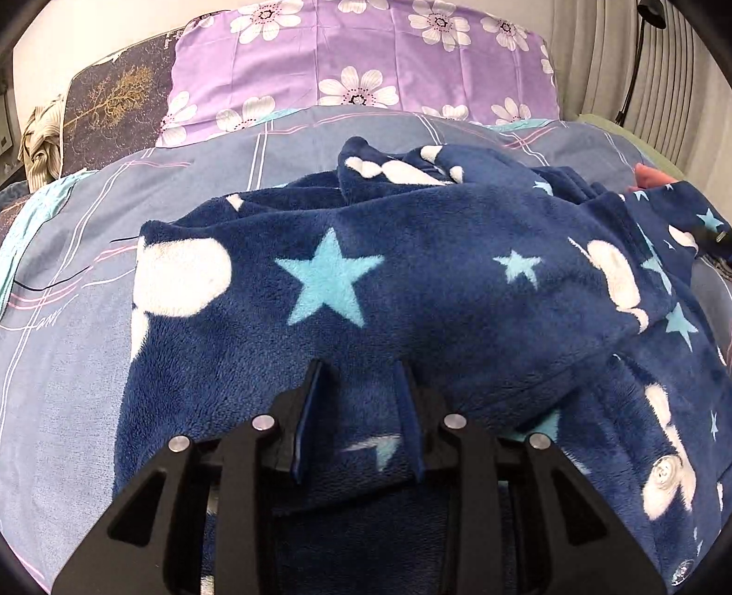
[request] Is a navy fleece garment visible? Answer in JSON.
[reply] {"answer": true}
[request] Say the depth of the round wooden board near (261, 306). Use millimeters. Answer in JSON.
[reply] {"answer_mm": null}
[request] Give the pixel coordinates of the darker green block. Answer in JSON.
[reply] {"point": null}
[request] Need depth of the purple flowered pillow near (364, 55) from the camera. Use millimeters. Answer in JSON.
[reply] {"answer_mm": 649}
[request] Estimate how far from the lens the spot at pixel (343, 187) is. Use millimeters. Answer in JSON.
[reply] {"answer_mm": 177}
